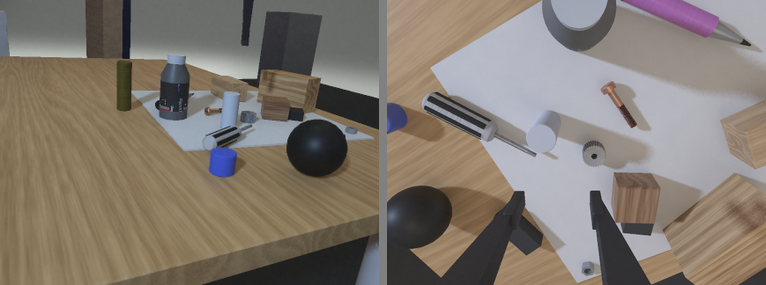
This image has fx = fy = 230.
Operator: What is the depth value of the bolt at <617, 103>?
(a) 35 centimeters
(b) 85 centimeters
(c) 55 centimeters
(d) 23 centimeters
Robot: (d) 23 centimeters
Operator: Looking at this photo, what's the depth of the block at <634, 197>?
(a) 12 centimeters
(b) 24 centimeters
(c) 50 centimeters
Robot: (b) 24 centimeters
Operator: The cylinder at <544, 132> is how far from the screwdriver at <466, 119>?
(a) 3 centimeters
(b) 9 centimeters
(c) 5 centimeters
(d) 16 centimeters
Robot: (b) 9 centimeters
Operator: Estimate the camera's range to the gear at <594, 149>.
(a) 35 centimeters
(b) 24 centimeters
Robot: (b) 24 centimeters
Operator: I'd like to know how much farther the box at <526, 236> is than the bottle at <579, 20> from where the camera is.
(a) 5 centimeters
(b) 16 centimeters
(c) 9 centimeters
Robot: (b) 16 centimeters
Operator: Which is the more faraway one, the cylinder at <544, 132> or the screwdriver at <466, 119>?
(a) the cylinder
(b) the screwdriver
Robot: (b) the screwdriver
